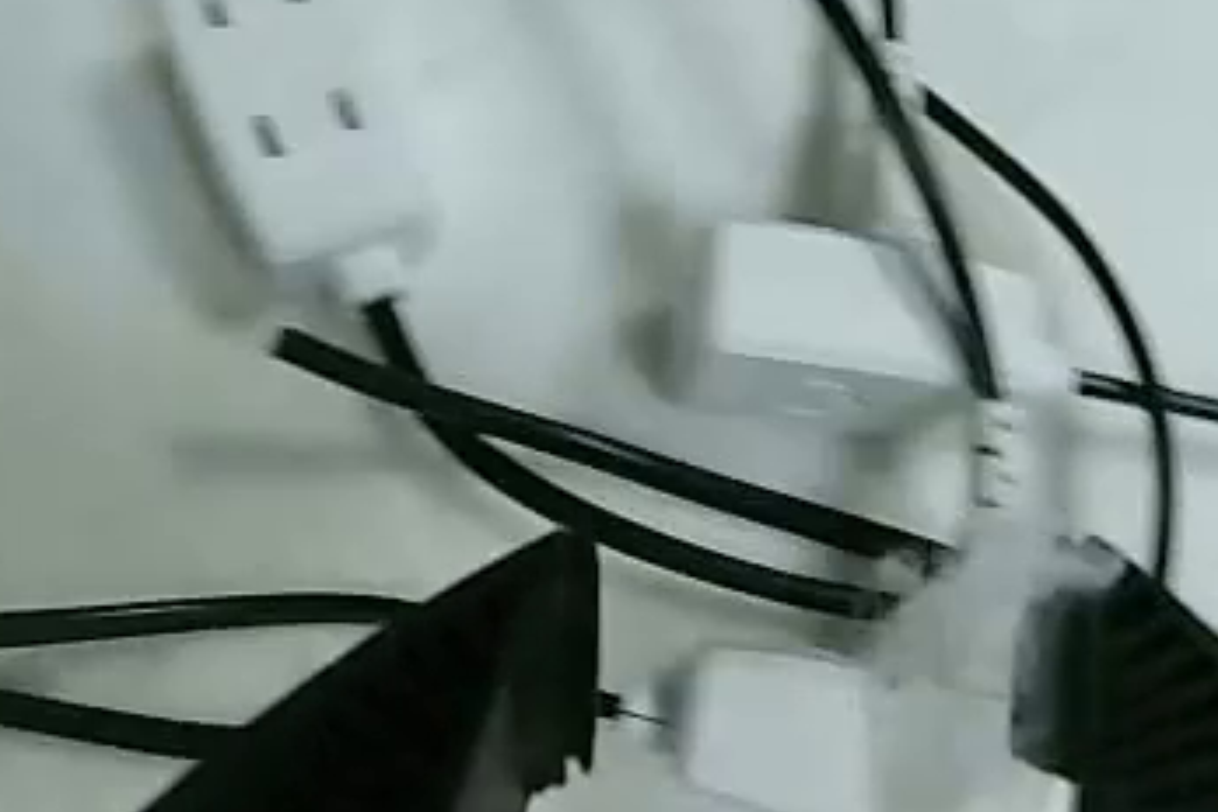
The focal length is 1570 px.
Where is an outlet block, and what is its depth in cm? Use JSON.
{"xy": [274, 106], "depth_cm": 22.1}
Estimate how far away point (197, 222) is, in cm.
23.5
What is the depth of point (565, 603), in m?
0.13
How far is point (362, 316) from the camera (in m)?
0.23
